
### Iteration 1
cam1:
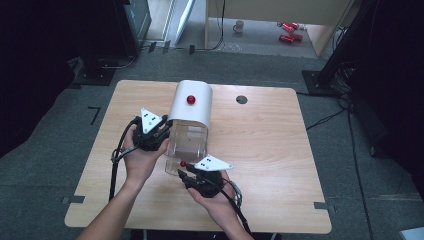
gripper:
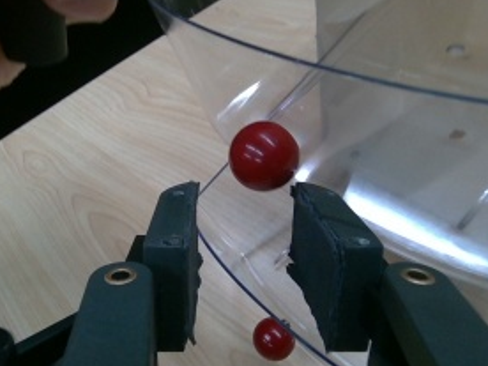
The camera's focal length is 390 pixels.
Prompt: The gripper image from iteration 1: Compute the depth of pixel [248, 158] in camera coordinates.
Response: 11.5 cm

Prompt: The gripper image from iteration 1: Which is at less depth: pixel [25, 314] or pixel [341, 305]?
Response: Pixel [341, 305]


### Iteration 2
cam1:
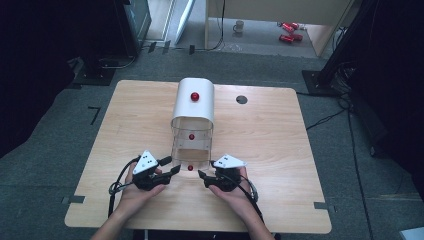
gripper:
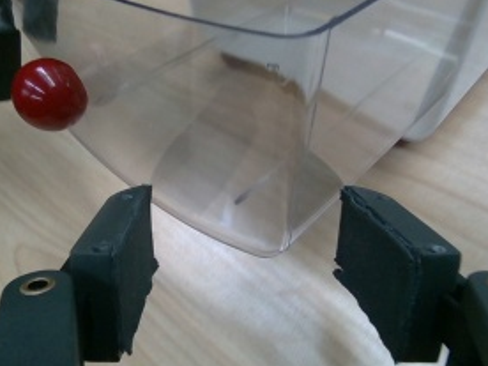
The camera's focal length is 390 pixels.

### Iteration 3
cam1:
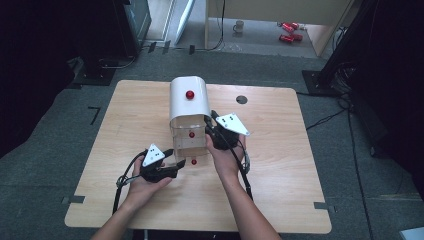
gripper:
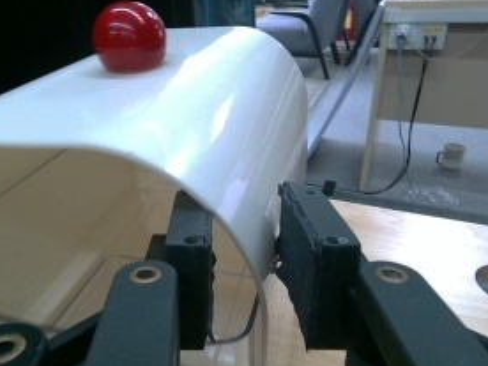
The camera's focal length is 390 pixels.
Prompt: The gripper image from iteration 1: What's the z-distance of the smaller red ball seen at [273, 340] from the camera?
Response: 16.4 cm

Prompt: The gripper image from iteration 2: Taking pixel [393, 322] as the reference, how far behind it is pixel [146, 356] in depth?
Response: 4.8 cm

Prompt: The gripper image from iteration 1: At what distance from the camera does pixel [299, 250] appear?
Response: 9.7 cm

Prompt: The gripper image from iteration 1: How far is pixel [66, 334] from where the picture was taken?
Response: 6.3 cm

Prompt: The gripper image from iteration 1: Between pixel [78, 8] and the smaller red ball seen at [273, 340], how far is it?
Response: 14.7 cm

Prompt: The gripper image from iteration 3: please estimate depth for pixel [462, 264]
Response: 35.3 cm

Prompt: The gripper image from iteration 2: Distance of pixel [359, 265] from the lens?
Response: 8.8 cm

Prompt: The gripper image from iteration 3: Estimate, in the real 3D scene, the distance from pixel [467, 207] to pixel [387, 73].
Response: 67.5 cm

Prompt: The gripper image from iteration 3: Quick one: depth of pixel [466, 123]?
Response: 140.1 cm

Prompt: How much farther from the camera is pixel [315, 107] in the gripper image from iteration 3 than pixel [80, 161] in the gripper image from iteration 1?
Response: 224.5 cm

